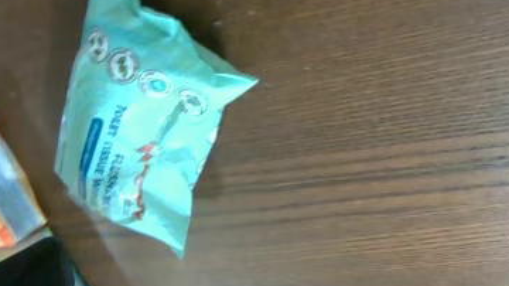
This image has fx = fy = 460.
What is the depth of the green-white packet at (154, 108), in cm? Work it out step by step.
True span ≈ 6.6 cm
Opposite edges: (73, 74), (215, 134)
Span in pixels = sqrt((215 - 73)^2 + (134 - 74)^2) = 154 px
Depth = focal length * true span / span in pixels = 460 * 6.6 / 154 = 19.7 cm
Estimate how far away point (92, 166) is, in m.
0.204
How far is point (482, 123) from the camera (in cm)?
20.4
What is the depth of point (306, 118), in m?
0.218
